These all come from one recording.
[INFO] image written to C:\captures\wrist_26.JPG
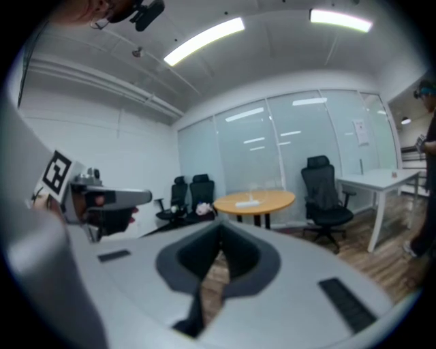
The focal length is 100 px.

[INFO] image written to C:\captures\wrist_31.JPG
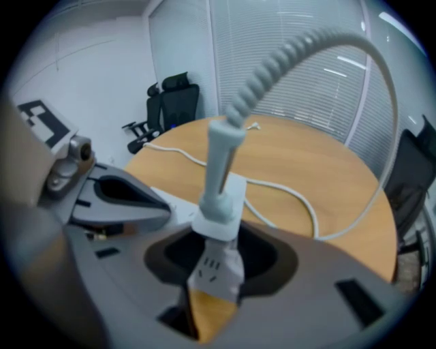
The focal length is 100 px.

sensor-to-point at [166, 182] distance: 0.2 meters
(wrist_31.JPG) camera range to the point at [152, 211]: 0.1 meters
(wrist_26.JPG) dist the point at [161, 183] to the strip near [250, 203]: 2.0 meters
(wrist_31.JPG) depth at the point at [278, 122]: 0.5 meters
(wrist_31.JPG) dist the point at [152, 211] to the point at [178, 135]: 0.4 meters
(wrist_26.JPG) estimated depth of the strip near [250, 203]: 0.9 meters
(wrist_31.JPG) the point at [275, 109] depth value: 0.6 meters
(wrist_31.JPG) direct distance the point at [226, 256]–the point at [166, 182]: 0.2 meters
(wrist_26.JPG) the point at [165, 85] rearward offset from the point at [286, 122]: 0.5 meters
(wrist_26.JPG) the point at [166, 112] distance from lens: 2.1 meters
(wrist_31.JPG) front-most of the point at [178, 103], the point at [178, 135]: the point at [178, 135]
